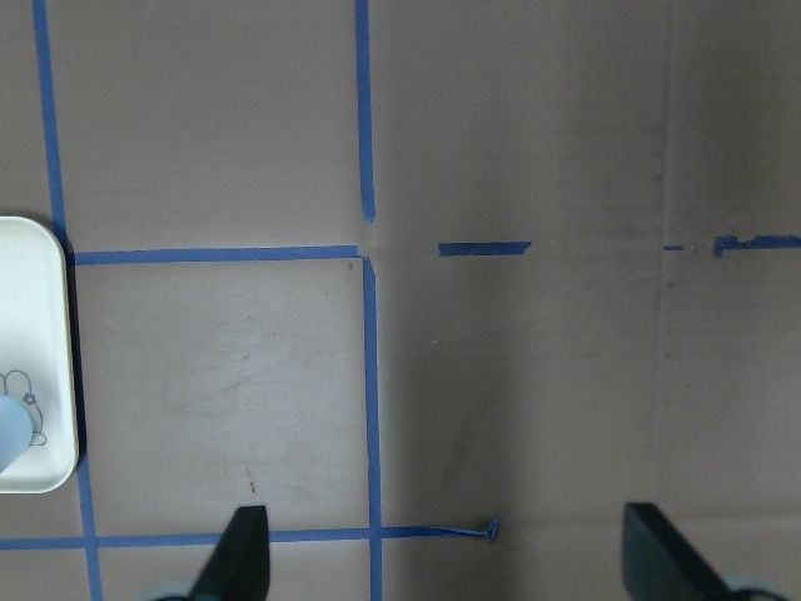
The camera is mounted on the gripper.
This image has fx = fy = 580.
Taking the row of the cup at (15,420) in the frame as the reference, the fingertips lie below it.
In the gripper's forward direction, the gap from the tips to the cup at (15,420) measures 28.3 cm.
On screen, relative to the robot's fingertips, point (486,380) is higher.
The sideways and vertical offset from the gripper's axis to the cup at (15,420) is 31.4 cm left and 6.3 cm down.
